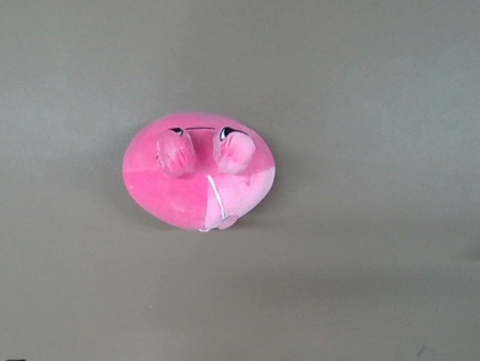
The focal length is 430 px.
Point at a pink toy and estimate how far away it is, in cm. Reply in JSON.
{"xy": [197, 168], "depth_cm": 47.6}
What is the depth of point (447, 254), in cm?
61.3
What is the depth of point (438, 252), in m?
0.61
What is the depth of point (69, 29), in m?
0.59
